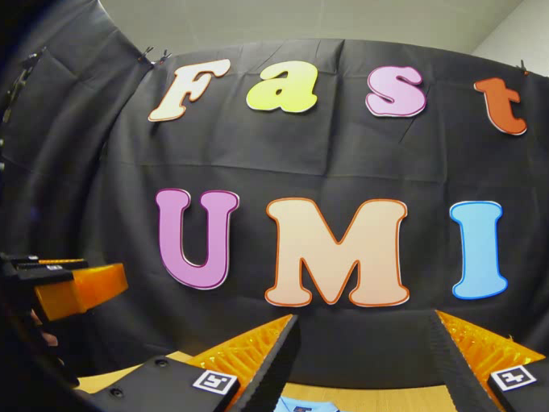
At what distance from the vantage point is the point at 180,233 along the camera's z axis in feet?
2.303

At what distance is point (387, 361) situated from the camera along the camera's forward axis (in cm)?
50.8

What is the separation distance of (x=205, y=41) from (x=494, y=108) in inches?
100.81

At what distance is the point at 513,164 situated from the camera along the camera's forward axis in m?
0.530

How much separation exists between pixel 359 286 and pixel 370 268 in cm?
6.0

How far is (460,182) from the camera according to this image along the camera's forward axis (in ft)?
1.870

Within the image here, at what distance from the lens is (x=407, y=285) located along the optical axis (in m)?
0.538

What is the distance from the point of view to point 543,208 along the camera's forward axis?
0.454 m

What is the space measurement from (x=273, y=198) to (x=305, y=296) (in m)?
0.293

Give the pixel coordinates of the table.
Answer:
(438, 407)

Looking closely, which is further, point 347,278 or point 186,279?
point 186,279

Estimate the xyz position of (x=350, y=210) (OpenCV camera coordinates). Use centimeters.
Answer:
(19.2, 1.2, 63.3)

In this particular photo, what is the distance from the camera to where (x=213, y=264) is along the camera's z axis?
0.667 metres

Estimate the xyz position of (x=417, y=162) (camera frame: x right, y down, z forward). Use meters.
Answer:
(0.393, -0.141, 0.626)

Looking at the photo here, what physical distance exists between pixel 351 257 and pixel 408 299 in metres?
0.188

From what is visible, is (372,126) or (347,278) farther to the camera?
(372,126)

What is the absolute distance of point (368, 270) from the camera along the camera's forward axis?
0.575 m
